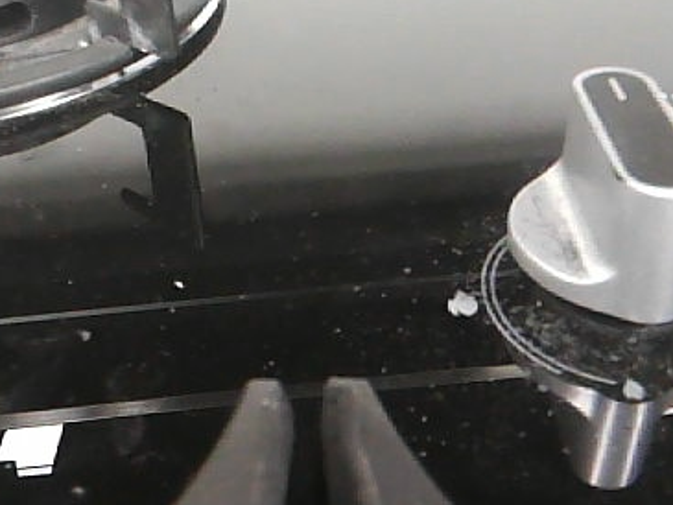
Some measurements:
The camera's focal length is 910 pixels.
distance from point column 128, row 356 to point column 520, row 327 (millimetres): 76
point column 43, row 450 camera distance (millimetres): 159
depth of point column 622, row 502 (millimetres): 147
